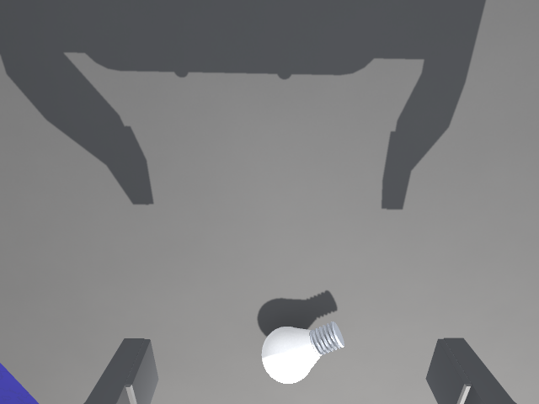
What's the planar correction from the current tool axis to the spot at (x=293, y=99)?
That's 0.2cm right and 8.4cm up.
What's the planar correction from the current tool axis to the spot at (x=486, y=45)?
That's 7.5cm right and 10.4cm up.
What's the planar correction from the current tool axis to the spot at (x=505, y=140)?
That's 9.4cm right and 6.7cm up.
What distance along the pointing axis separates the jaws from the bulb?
Still 3.6cm.
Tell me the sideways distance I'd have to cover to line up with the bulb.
That's 0.6cm right.
